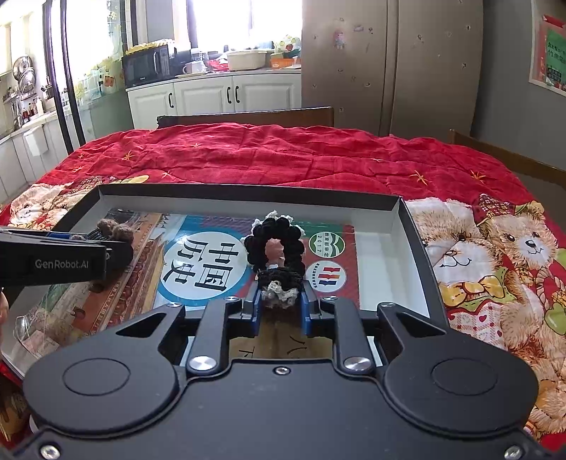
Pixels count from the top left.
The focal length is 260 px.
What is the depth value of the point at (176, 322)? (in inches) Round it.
about 3 inches
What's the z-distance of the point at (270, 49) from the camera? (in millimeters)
about 1584 millimeters
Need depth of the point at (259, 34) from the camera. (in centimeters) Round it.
about 164 centimeters
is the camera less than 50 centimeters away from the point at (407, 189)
yes
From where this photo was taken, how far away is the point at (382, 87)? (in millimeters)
about 1057 millimeters
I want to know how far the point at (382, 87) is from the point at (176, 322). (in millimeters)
about 1291 millimeters
